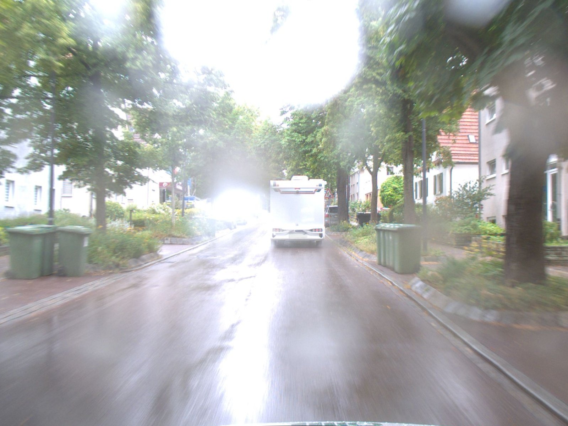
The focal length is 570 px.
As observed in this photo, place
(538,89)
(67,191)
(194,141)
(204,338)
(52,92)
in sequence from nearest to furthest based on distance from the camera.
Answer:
(204,338) → (538,89) → (52,92) → (194,141) → (67,191)

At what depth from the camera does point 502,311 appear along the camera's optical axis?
24.9 ft

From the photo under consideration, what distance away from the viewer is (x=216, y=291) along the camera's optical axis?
1072 centimetres

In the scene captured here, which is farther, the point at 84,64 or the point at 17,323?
the point at 84,64

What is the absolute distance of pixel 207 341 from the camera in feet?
22.3

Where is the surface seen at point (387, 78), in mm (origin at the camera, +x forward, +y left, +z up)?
(10952, -1986, 2468)

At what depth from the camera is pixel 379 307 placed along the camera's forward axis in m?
8.92

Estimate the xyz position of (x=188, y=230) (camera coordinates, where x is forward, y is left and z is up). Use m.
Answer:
(26.04, 4.28, -0.75)

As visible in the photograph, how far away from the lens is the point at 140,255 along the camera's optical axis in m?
16.0

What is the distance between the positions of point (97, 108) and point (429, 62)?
9.80 metres

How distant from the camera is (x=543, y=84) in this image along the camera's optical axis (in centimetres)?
765

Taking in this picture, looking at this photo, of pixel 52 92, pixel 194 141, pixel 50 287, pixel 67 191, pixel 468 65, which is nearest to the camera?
pixel 468 65

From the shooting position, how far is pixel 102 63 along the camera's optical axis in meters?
14.7

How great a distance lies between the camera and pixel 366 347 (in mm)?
6397

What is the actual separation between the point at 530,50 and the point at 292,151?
2668cm

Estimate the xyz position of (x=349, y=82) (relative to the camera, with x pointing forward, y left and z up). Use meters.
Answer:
(17.49, -2.02, 3.80)

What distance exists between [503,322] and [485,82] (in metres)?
3.05

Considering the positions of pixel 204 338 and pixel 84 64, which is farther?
pixel 84 64

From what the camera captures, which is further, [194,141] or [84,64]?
[194,141]

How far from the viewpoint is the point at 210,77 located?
17151 millimetres

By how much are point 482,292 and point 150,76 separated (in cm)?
930

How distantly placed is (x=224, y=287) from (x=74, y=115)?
7.30m

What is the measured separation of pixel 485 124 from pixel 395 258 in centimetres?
1840
